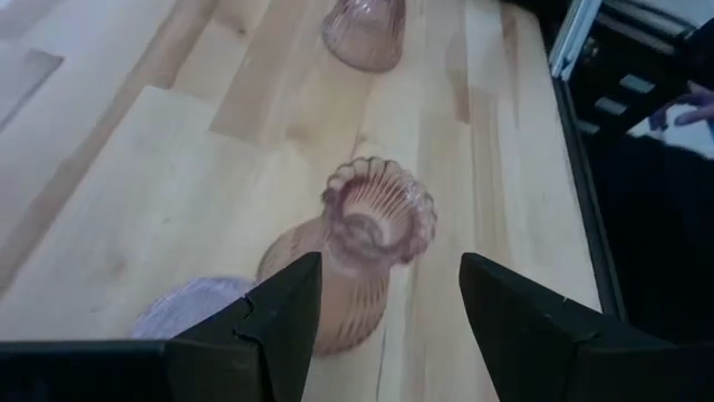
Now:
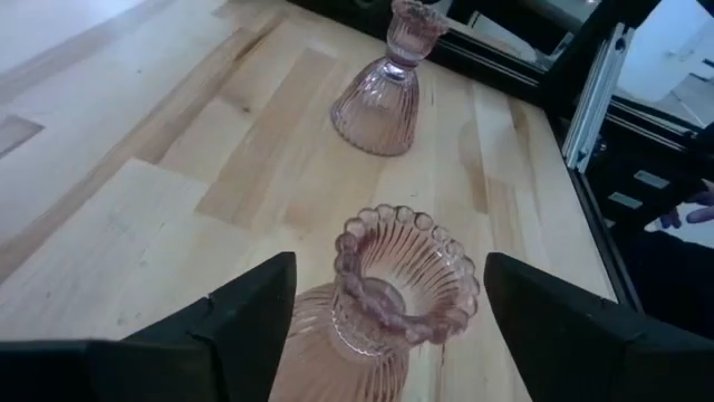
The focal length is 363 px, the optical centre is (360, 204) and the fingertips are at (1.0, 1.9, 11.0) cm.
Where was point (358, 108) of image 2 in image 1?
[348, 24]
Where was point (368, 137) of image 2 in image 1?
[358, 54]
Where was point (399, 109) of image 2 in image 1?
[387, 24]
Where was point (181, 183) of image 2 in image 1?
[193, 106]
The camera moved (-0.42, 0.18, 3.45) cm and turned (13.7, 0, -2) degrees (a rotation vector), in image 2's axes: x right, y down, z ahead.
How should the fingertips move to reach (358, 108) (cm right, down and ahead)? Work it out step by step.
Match in image 1: (348, 24)
Lens distortion: small, but the shift is too small to rely on once the turn is undone
Estimated depth ~ 26.2 cm
Right of the camera = (x - centre x) * depth / focal length = (358 - 360) * 26.2 / 363 = -0.1 cm
Down from the camera = (y - centre y) * depth / focal length = (108 - 204) * 26.2 / 363 = -6.9 cm
From the fingertips = (right, down, depth) - fingertips = (-0.1, -6.9, 26.2) - (1.0, 1.9, 11.0) = (-1.1, -8.8, 15.2) cm
Between the fingers? no
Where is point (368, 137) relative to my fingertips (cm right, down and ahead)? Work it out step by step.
Match in image 1: (358, 54)
Lens distortion: small, but the shift is too small to rely on once the turn is undone
Estimated depth ~ 26.2 cm
Right of the camera = (x - centre x) * depth / focal length = (368 - 360) * 26.2 / 363 = 0.6 cm
Down from the camera = (y - centre y) * depth / focal length = (137 - 204) * 26.2 / 363 = -4.8 cm
From the fingertips = (right, down, depth) - fingertips = (0.6, -4.8, 26.2) - (1.0, 1.9, 11.0) = (-0.4, -6.7, 15.2) cm
Between the fingers? no
